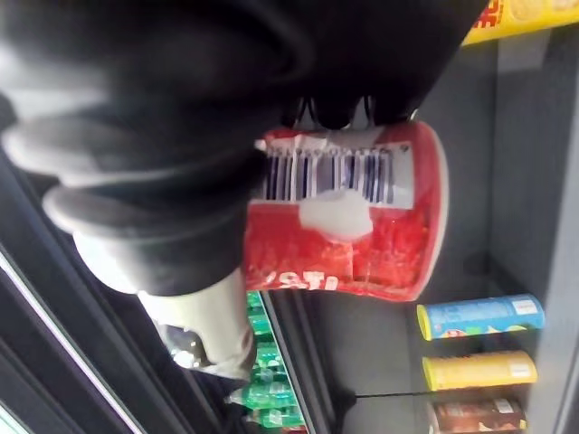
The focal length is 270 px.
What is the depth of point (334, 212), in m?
0.085
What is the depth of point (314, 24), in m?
0.053
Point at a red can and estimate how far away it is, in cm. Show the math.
Location: (353, 227)
Endpoints: (341, 290), (353, 131)
Span in pixels = √((353 - 341)² + (290 - 131)²) = 159 px
Real span ≈ 5.2 cm
Depth = focal length · real span / span in pixels = 270 · 5.2 / 159 = 8.8 cm
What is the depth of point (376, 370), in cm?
80.6
